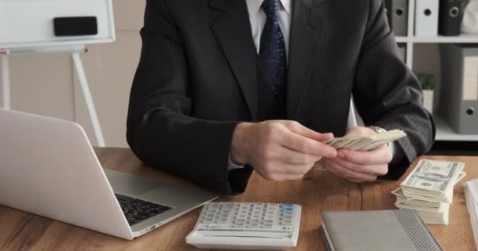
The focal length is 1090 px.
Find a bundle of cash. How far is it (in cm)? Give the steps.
Location: (366, 140)
Opposite edges: (325, 143), (406, 135)
Apparent size = sqrt((406 - 325)^2 + (143 - 135)^2) = 81 px
Actual size ≈ 12.2 cm
Depth = focal length * actual size / apparent size = 1090 * 12.2 / 81 = 164.2 cm
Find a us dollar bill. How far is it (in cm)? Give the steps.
Location: (432, 177)
Opposite edges: (400, 186), (464, 167)
Apparent size = sqrt((464 - 400)^2 + (186 - 167)^2) = 67 px
Actual size ≈ 10.3 cm
Depth = focal length * actual size / apparent size = 1090 * 10.3 / 67 = 167.6 cm
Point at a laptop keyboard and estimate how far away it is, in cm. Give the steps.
Location: (139, 209)
Opposite edges: (119, 205), (170, 209)
Apparent size = sqrt((170 - 119)^2 + (209 - 205)^2) = 51 px
Actual size ≈ 7.7 cm
Depth = focal length * actual size / apparent size = 1090 * 7.7 / 51 = 164.6 cm
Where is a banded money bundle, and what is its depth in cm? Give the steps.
Location: (430, 190)
Opposite edges: (413, 209), (455, 162)
Apparent size = sqrt((455 - 413)^2 + (209 - 162)^2) = 63 px
Actual size ≈ 9.4 cm
Depth = focal length * actual size / apparent size = 1090 * 9.4 / 63 = 162.6 cm
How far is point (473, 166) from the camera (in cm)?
187.1
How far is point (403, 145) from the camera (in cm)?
183.5
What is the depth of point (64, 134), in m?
1.49
